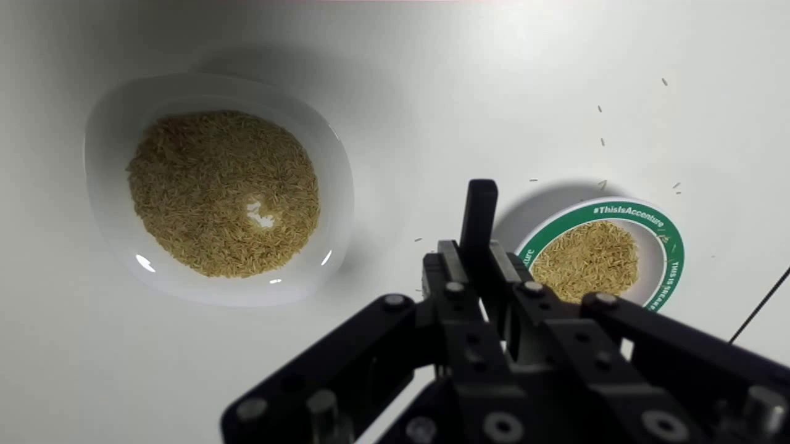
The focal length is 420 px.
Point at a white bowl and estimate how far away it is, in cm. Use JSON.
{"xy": [152, 97], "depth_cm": 33.9}
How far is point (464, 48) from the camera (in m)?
0.336
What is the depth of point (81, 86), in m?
0.338
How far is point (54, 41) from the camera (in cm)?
32.2
